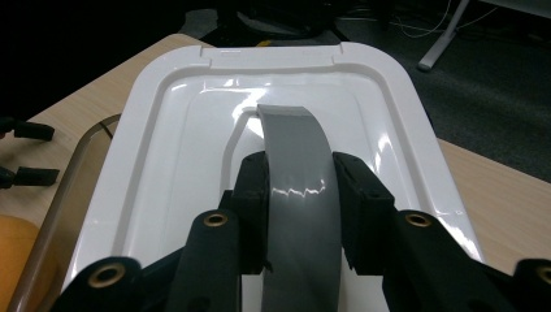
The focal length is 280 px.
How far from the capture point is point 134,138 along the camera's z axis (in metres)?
0.181

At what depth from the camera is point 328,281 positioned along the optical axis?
8.3 centimetres

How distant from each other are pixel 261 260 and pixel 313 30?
1.817m

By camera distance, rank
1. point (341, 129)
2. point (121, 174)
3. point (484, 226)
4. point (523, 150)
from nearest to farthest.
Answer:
point (121, 174) → point (341, 129) → point (484, 226) → point (523, 150)

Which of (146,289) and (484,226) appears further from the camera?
(484,226)

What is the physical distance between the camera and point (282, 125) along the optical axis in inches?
4.76

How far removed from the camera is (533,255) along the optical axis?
0.306 metres

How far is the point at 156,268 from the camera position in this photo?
6.4cm

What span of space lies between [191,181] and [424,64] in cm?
164.0

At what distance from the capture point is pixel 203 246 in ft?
0.200

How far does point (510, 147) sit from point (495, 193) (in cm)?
111.1

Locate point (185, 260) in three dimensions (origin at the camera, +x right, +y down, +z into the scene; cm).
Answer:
(-1.8, 2.1, 5.6)

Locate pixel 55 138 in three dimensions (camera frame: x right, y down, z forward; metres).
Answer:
(-0.320, -0.027, 0.408)

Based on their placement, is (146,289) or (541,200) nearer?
(146,289)

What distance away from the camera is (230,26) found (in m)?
1.567

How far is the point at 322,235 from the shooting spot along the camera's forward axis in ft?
0.278

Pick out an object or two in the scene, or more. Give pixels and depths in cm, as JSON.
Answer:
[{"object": "lid", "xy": [196, 117], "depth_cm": 20.2}]
